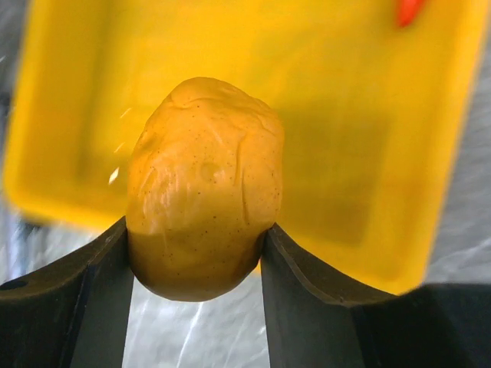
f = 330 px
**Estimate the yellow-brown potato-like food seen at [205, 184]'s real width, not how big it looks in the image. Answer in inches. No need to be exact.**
2 in

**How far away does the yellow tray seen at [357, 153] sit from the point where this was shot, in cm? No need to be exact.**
23 cm

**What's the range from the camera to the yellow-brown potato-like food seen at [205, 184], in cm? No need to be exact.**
11 cm

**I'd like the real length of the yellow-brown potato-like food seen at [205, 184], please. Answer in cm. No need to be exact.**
8 cm

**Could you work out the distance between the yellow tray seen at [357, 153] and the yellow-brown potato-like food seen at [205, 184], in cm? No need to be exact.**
16 cm

